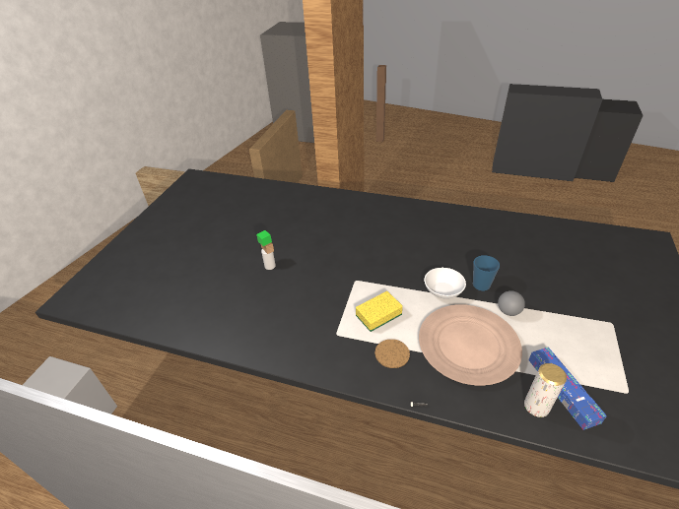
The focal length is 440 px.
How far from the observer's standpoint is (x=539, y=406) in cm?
94.6

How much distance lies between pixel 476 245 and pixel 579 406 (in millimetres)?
588

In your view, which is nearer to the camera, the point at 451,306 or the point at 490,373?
the point at 490,373

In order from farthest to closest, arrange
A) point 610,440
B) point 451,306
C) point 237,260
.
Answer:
1. point 237,260
2. point 451,306
3. point 610,440

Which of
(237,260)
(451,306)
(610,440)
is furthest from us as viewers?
(237,260)

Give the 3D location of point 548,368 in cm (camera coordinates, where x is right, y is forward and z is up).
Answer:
(42.9, 91.3, -23.5)

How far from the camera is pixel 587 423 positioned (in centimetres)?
93.2

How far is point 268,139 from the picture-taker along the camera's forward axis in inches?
105.52

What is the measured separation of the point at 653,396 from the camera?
100.4cm

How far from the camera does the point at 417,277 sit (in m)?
1.319

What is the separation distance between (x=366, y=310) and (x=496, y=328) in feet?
1.115

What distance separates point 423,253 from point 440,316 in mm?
274

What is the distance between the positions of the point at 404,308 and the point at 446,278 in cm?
16.9

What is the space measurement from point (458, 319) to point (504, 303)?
12.3 cm

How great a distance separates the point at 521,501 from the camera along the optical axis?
158.7 centimetres

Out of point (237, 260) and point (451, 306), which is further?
point (237, 260)

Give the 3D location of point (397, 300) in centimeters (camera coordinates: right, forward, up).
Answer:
(15.8, 120.2, -12.6)

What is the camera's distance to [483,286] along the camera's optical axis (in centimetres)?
125.0

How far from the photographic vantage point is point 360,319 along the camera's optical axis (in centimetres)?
119.6

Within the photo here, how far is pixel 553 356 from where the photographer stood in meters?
1.050

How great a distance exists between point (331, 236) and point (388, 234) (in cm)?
19.2

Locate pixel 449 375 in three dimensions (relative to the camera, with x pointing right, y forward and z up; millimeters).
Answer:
(260, 1043, -287)

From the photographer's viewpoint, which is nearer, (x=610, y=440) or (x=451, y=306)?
(x=610, y=440)
